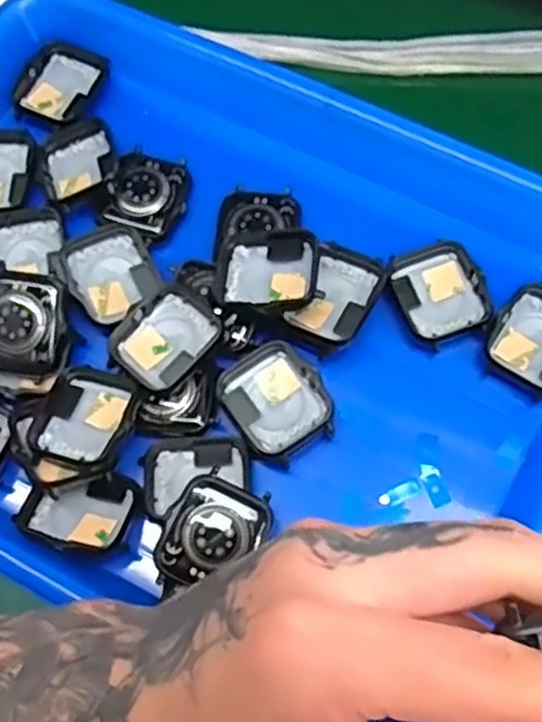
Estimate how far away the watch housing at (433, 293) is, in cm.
31.7
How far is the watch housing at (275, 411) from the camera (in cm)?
30.4
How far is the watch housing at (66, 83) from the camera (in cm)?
36.4
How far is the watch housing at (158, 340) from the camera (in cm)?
31.0
